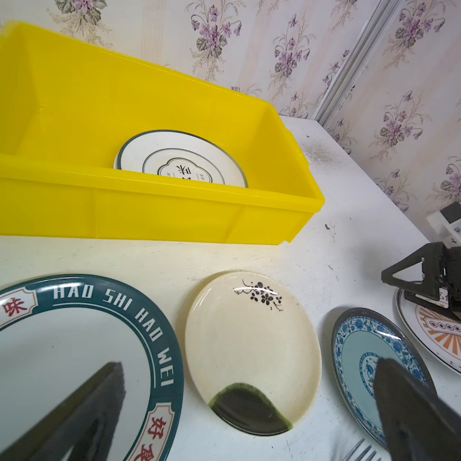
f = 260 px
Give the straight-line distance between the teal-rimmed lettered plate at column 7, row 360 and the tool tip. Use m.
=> 0.210
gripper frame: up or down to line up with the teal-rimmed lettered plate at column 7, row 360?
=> down
